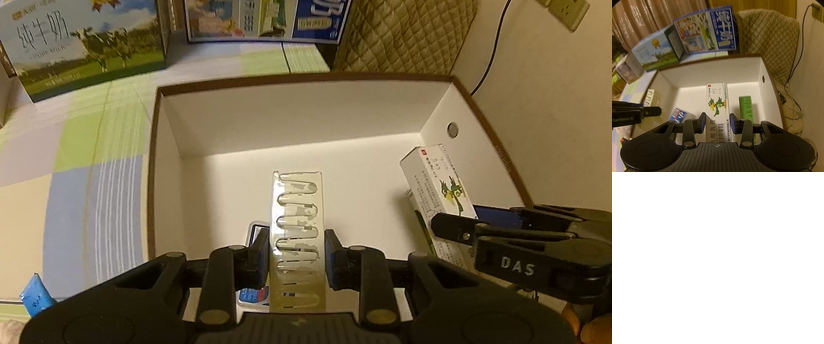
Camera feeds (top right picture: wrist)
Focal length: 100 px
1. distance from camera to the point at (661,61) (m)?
0.481 m
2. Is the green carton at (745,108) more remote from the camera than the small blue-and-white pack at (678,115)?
No
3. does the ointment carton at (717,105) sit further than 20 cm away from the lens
No
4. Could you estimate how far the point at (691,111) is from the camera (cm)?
31.1 cm
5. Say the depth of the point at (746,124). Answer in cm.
8.7 cm
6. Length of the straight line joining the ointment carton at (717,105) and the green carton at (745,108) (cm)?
10.2 cm
